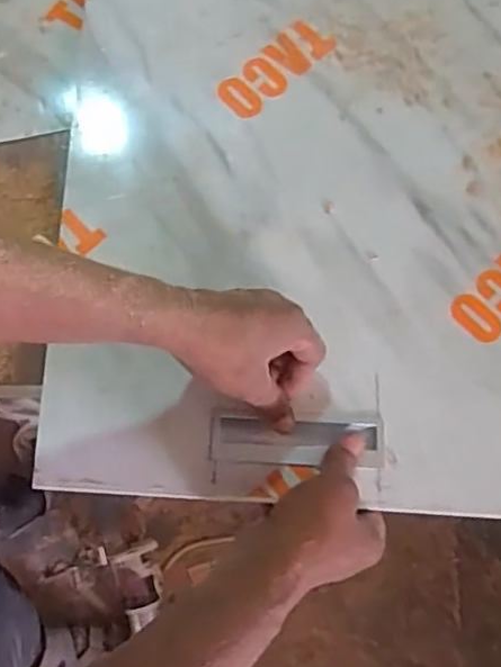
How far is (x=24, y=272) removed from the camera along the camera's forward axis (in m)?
0.347

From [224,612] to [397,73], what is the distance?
1.563 ft

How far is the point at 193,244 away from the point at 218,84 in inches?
6.16

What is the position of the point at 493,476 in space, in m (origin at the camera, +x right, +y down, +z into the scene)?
(0.177, 0.105, 0.522)

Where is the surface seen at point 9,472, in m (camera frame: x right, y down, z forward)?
(-0.479, 0.277, 1.285)

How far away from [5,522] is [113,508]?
0.232 meters

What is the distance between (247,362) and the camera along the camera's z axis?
0.438 m

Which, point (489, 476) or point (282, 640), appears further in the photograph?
point (282, 640)

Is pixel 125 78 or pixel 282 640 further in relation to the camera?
pixel 282 640

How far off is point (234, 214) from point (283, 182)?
5.0cm

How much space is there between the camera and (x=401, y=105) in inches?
23.85

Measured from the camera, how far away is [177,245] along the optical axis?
1.807 ft

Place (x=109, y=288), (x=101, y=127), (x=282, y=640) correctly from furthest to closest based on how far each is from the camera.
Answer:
(x=282, y=640) > (x=101, y=127) > (x=109, y=288)

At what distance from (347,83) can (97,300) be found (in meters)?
0.354

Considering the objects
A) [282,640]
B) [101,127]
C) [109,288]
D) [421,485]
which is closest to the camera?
[109,288]

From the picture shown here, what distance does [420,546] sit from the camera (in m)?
1.384

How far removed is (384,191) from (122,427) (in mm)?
294

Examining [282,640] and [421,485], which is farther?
[282,640]

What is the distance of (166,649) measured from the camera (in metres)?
0.363

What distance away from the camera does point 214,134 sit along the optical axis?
58.6 cm

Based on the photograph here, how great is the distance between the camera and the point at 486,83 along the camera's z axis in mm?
615

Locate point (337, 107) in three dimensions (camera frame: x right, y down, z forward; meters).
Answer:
(0.074, -0.199, 0.600)

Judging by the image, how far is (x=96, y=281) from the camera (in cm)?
37.4
